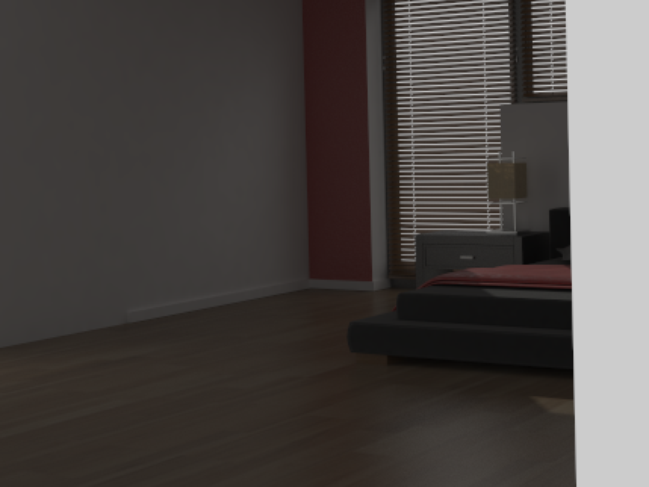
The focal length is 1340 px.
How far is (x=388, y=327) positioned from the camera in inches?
235

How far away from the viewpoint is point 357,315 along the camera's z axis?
773cm

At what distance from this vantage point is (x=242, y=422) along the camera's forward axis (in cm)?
485

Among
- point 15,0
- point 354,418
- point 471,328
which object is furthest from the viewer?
point 15,0

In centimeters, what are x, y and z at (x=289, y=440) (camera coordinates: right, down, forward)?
(-12, 66, 455)

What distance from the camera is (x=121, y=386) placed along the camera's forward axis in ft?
18.5

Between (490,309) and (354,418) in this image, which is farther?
(490,309)

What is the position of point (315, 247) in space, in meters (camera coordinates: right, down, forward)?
(-0.06, 0.02, 9.18)

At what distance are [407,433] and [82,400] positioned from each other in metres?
1.45

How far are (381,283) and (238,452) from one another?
4704 millimetres

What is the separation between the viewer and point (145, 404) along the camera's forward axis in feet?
17.2

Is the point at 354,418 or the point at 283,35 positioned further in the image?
the point at 283,35

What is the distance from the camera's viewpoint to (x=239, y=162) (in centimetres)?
851

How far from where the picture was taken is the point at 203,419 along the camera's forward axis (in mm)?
4923

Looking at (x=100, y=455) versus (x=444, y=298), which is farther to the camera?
(x=444, y=298)

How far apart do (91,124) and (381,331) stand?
7.55 ft

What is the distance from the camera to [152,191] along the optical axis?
7.78 metres

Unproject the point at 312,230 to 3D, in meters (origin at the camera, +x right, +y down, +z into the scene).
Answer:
(-0.08, -0.09, 9.18)

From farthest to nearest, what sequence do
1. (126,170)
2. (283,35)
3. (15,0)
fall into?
(283,35)
(126,170)
(15,0)

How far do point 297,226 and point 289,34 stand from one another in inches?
51.1

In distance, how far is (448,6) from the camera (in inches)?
342

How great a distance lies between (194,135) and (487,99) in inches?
76.6

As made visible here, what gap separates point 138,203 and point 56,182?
2.23ft
